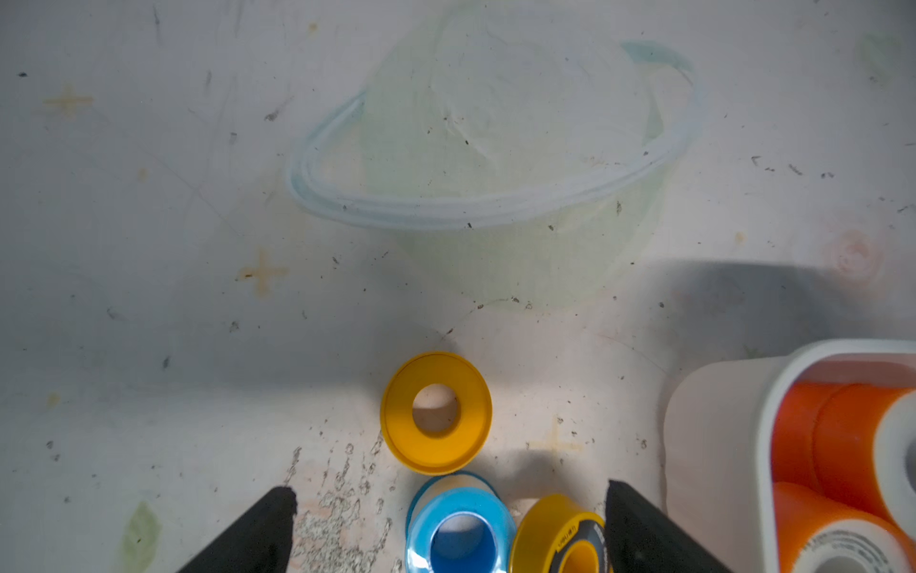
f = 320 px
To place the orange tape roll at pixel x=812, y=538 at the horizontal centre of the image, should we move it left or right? left
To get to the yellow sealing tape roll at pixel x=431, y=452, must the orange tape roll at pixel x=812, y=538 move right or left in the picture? left
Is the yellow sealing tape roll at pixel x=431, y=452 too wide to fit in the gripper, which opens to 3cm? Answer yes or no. yes
